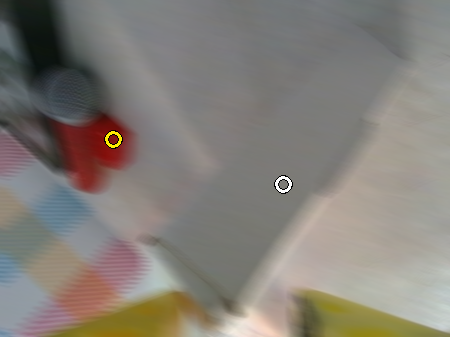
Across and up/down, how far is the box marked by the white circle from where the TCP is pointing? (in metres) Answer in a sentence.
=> Shift it 0.013 m to the right and 0.024 m up.
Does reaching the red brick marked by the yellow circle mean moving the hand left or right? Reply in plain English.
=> Left for the red brick marked by the yellow circle.
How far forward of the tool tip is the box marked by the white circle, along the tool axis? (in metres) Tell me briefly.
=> 0.025 m.
